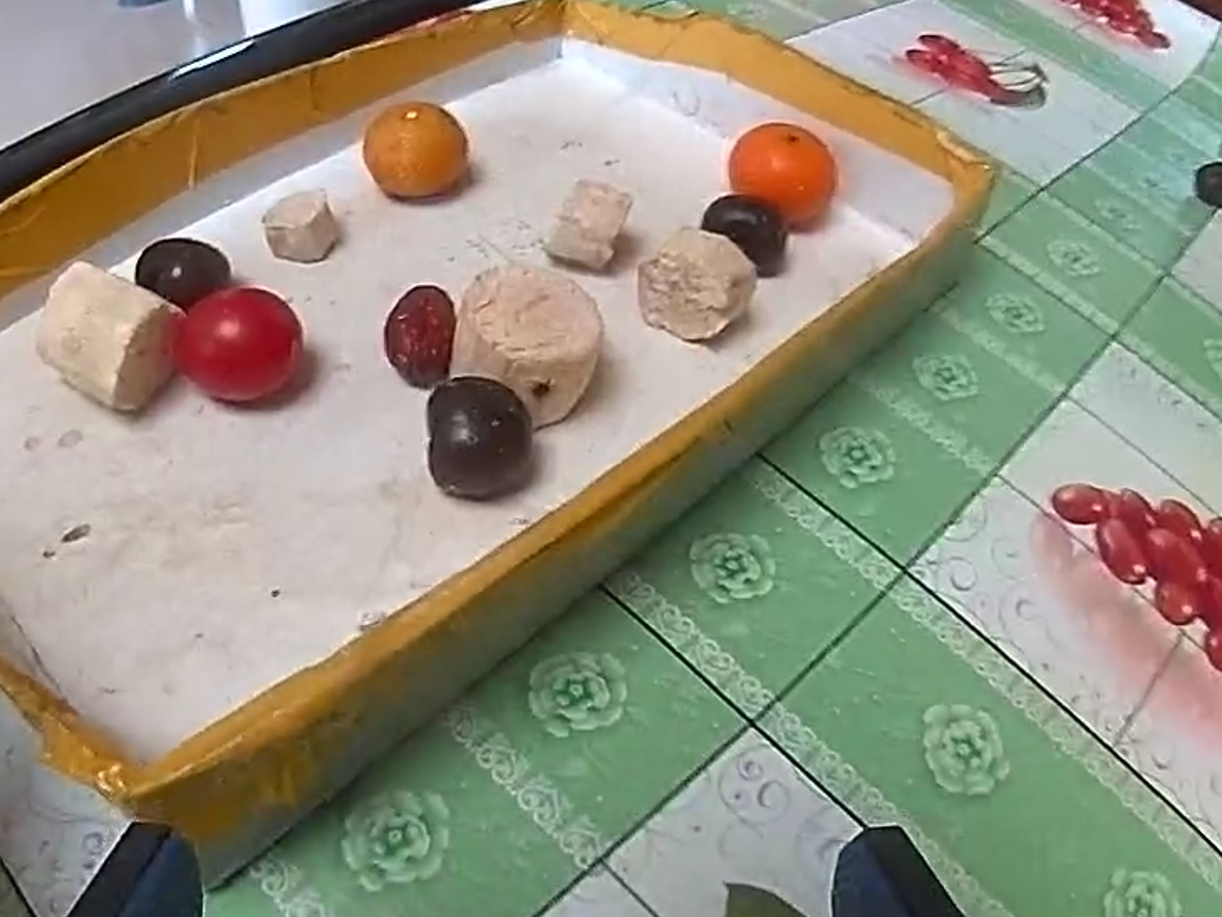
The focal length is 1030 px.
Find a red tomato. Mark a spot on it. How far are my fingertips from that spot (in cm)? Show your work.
Where the fingertips would meet: at (514, 847), depth ≈ 12.9 cm
Red tomato: at (240, 344), depth ≈ 24.4 cm
Forward = object depth - fingertip depth = 24.4 - 12.9 = 11.5 cm
Right of the fingertips ≈ -6.6 cm
Down from the fingertips ≈ -9.0 cm
Straight-line distance = √(forward² + right² + down²) = √(11.5² + (-6.6)² + (-9.0)²) = 16.0 cm
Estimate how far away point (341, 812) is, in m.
0.20
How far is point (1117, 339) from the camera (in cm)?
29.2
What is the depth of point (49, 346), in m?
0.25
